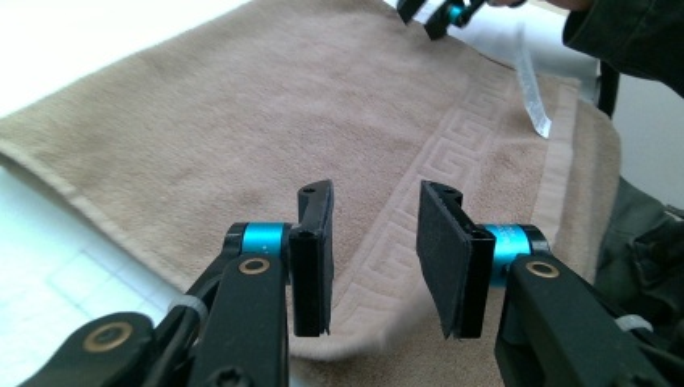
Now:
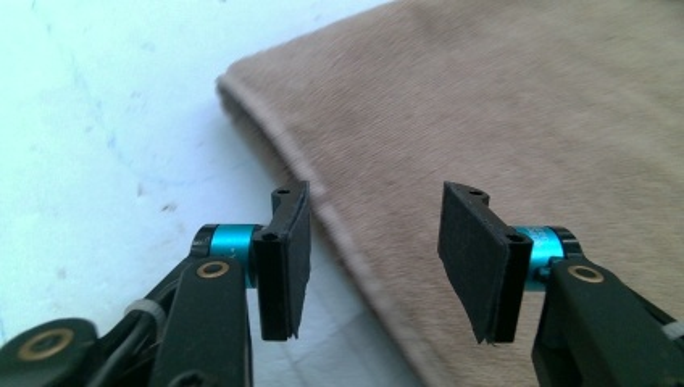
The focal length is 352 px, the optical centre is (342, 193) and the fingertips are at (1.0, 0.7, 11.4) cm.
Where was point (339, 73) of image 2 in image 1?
[81, 112]
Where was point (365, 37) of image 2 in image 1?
[104, 84]
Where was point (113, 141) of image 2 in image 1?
out of view
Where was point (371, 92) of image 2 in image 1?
[116, 119]
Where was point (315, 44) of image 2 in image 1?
[58, 96]
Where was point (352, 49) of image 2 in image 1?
[92, 94]
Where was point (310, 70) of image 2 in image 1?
[53, 114]
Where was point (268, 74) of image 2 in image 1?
[16, 125]
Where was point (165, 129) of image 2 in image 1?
out of view
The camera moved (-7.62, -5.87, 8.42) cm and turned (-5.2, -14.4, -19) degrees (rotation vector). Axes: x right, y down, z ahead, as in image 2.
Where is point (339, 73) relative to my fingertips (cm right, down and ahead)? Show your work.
Same point in image 1: (81, 112)
Lens distortion: small
Without the rotation = (81, 112) rotated by (5.2, 14.4, 19) degrees = (231, 30)
Shift in x = 231 - 339 = -108 px
Pixels from centre = 231 - 342 = -111 px
Depth = (focal length * move right - pixels from centre * move ahead) / shift = (352 * (-7.62) - (-111) * 8.42) / (-108) = (-2682.24 - (-934.62)) / (-108) = -1747.62 / (-108) = 16.2 cm
Right of the camera = (x - centre x) * depth / focal length = (339 - 342) * 16.2 / 352 = -0.1 cm
Down from the camera = (y - centre y) * depth / focal length = (73 - 193) * 16.2 / 352 = -5.5 cm
From the fingertips = (right, down, depth) - fingertips = (-0.1, -5.5, 16.2) - (1.0, 0.7, 11.4) = (-1.1, -6.2, 4.8) cm
Would the fingertips close on that exact spot? no
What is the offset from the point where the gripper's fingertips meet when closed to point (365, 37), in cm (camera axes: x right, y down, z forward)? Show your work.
Same point in image 1: (104, 84)
Lens distortion: small
Without the rotation = (104, 84) rotated by (5.2, 14.4, 19) degrees = (256, 9)
Shift in x = 256 - 365 = -109 px
Pixels from centre = 256 - 342 = -86 px
Depth = (focal length * move right - pixels from centre * move ahead) / shift = (352 * (-7.62) - (-86) * 8.42) / (-109) = (-2682.24 - (-724.12)) / (-109) = -1958.12 / (-109) = 18.0 cm
Right of the camera = (x - centre x) * depth / focal length = (365 - 342) * 18.0 / 352 = 1.2 cm
Down from the camera = (y - centre y) * depth / focal length = (37 - 193) * 18.0 / 352 = -8.0 cm
From the fingertips = (right, down, depth) - fingertips = (1.2, -8.0, 18.0) - (1.0, 0.7, 11.4) = (0.2, -8.7, 6.6) cm
Would the fingertips close on that exact spot? no
